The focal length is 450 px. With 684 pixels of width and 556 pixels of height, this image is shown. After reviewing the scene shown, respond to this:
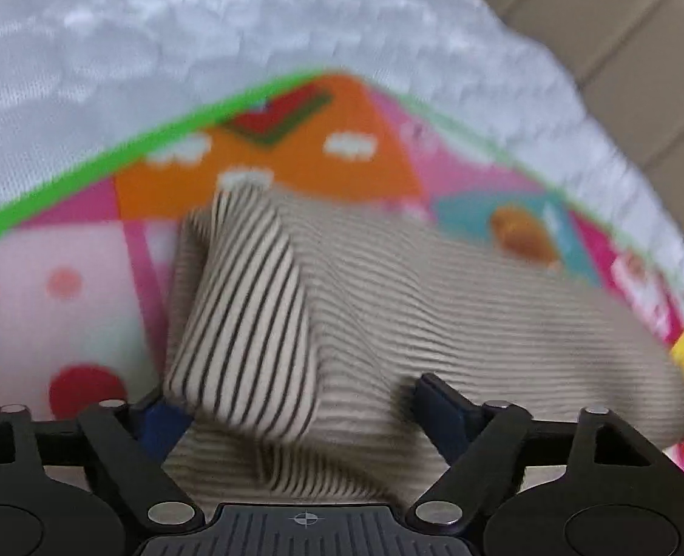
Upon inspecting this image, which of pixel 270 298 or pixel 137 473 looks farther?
pixel 270 298

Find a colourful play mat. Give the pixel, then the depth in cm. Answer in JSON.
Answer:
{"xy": [30, 266], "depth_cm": 14.4}

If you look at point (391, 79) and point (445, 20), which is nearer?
point (391, 79)

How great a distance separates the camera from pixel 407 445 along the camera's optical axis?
0.141 m

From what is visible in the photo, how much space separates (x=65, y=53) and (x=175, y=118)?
0.090m

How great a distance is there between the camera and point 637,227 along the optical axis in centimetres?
49.5

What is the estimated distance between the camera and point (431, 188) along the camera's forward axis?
288mm

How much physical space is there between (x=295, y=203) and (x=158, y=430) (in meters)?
0.091

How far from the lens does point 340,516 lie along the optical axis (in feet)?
0.202

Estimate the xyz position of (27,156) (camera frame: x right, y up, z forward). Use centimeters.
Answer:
(-14.7, 5.8, 17.2)

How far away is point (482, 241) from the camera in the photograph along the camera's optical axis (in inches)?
11.32

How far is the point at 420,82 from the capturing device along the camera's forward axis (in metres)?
0.379

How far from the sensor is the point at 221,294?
13.0cm

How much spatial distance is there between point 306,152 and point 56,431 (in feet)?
0.678

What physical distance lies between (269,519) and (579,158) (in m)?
0.561

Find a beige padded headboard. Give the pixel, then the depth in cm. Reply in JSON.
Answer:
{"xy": [636, 52], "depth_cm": 57.3}

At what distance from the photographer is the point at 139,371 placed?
0.150 m

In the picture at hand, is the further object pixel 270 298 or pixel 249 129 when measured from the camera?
pixel 249 129

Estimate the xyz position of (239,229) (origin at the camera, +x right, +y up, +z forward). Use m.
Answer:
(-0.033, 0.016, 0.145)
